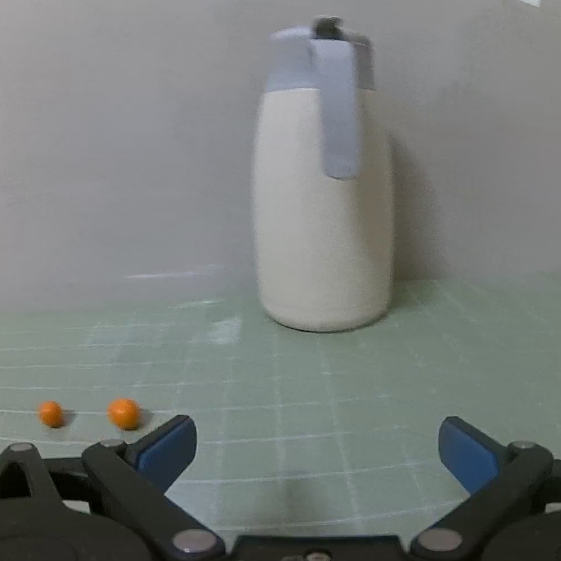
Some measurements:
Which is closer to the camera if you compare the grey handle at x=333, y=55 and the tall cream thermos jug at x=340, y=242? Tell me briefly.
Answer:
the grey handle
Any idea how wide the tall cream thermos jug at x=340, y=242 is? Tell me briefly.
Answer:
Approximately 11.7 cm.
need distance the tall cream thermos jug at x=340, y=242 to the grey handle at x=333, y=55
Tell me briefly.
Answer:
About 14.7 cm apart.
